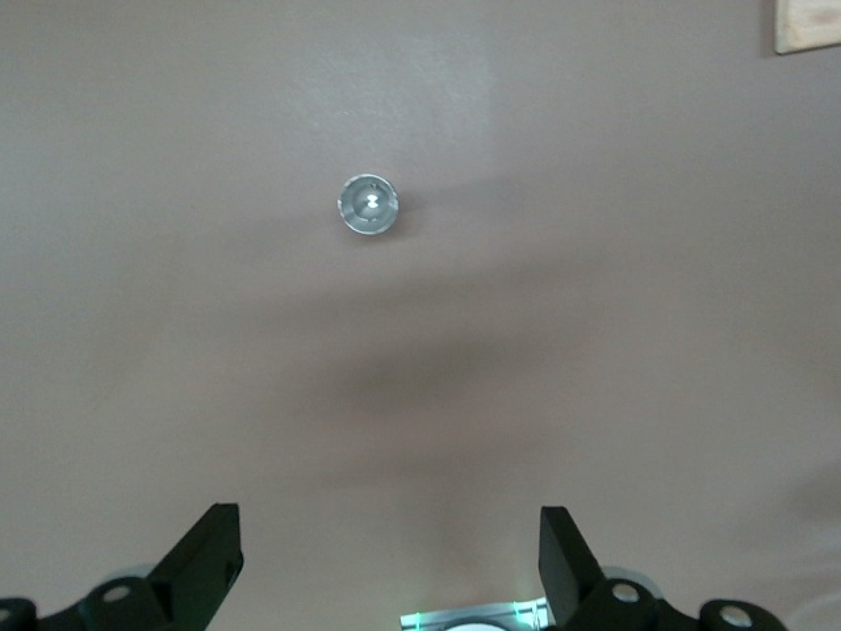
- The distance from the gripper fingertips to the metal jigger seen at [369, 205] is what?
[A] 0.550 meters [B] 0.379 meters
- B
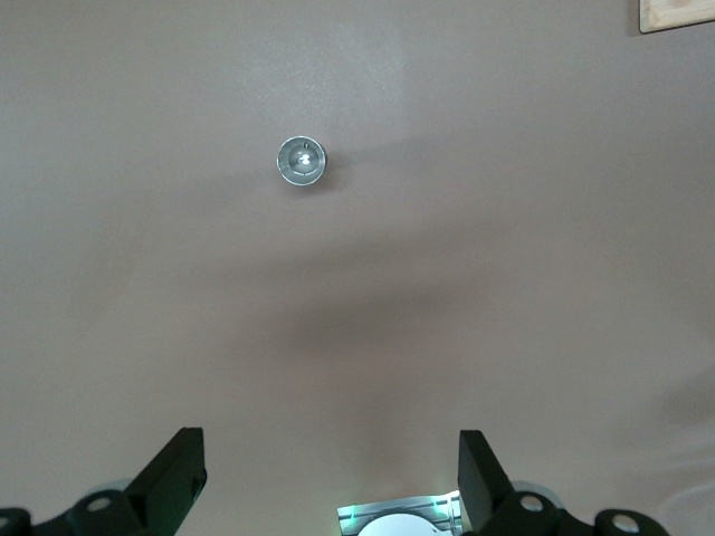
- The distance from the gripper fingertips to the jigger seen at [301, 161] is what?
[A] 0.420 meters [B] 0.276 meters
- A
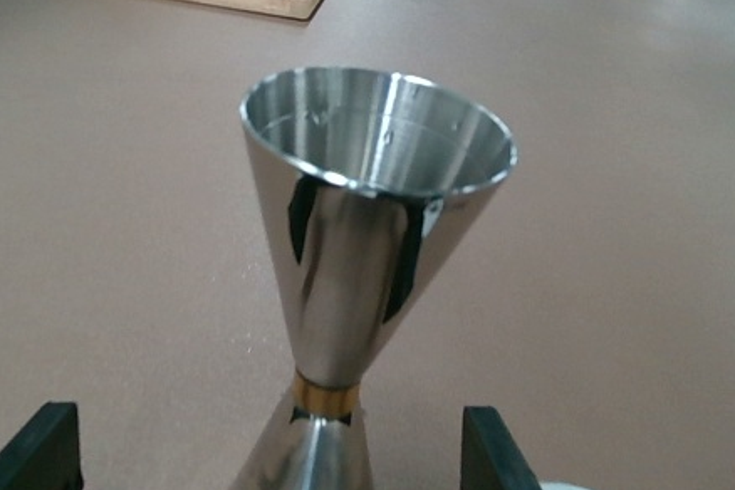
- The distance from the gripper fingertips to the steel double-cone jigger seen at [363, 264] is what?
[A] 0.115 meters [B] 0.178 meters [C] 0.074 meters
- C
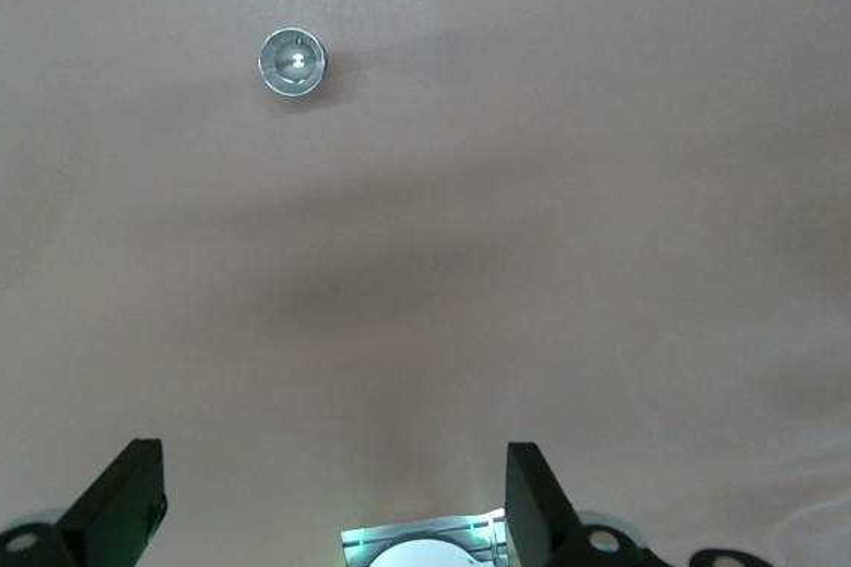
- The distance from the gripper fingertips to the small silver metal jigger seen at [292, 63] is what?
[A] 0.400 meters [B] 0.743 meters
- A
